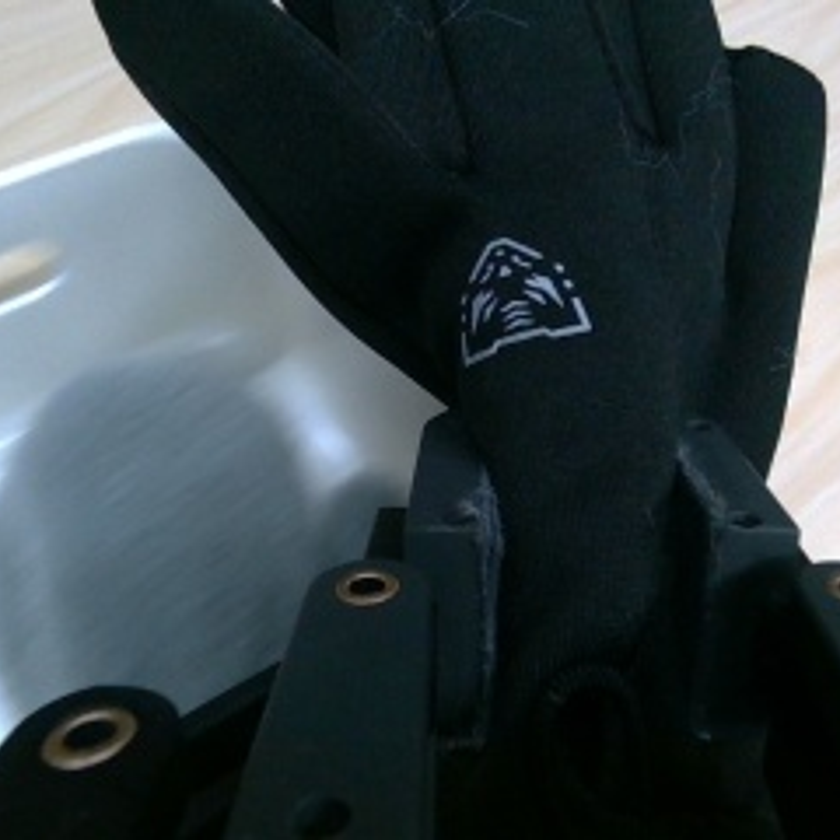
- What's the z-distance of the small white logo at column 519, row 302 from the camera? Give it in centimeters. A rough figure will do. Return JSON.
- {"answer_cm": 10}
